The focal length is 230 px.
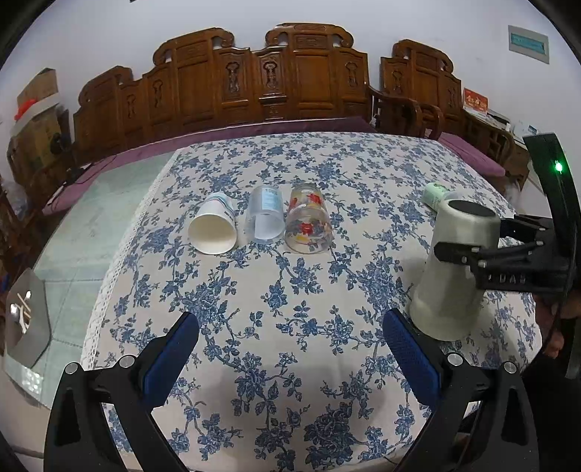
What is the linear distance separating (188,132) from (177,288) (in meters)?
1.261

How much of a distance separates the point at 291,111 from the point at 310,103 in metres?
0.123

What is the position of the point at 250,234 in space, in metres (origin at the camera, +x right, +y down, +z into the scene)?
(-0.061, -0.002, 0.350)

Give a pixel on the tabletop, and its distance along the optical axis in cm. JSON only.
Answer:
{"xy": [292, 292], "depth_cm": 27.8}

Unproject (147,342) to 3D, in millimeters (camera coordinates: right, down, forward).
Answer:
(-178, 129, 221)

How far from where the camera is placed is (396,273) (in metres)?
0.294

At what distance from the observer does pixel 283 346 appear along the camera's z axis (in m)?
0.227

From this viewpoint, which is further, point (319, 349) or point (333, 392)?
point (319, 349)

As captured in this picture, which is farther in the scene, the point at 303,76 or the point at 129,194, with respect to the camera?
the point at 303,76

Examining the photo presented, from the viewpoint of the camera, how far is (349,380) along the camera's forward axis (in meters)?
0.195

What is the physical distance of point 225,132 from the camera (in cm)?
110.4

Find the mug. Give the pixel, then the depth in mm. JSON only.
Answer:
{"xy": [454, 274], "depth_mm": 171}

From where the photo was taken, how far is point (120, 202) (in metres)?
0.468

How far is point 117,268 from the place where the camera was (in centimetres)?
30.9

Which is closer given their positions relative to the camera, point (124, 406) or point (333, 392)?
point (124, 406)

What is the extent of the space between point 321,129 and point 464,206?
1.019 meters

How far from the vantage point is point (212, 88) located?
109.8cm

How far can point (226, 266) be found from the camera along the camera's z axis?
12.19 inches

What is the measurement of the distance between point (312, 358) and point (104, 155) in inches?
71.04
